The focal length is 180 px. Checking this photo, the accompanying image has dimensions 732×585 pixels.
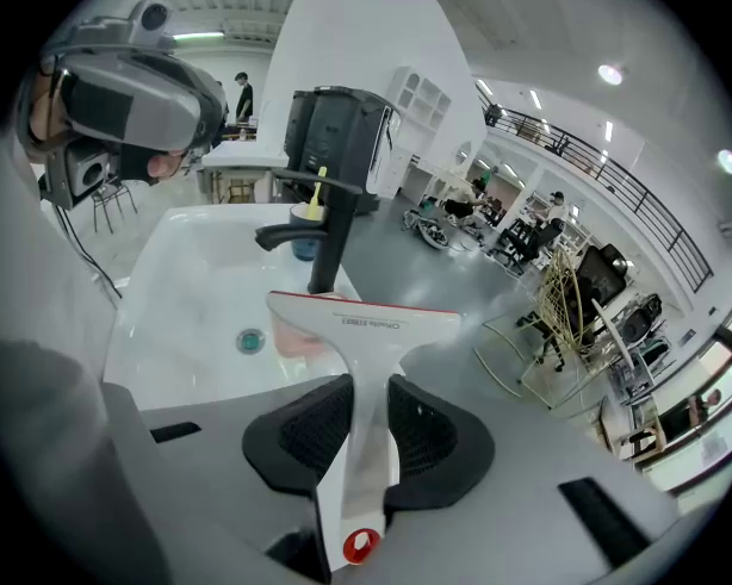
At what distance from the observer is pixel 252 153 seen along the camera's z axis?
2.476 ft

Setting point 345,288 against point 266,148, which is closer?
point 345,288

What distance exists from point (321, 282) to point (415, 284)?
1.046 meters

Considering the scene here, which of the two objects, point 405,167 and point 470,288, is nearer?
point 470,288

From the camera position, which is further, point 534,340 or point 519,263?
point 519,263

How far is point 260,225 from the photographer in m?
0.390

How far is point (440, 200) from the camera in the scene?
3.189 m

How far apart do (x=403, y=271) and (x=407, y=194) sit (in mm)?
2126

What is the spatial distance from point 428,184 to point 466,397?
2844 mm

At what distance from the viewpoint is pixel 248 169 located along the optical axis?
0.779m

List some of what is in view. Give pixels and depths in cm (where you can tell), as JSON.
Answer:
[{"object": "squeegee", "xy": [363, 331]}, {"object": "white sink", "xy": [206, 294], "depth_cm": 31.7}]

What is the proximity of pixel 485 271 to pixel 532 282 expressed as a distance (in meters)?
1.374

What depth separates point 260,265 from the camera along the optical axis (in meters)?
0.406

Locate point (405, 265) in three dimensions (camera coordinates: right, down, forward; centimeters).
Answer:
(30.6, -21.0, 135.6)

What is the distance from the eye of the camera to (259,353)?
0.297 m

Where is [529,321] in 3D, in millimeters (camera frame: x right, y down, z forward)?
(1486, 266, 1290)

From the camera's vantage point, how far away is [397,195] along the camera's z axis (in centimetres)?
271.8

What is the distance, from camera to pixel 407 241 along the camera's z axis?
1639 mm
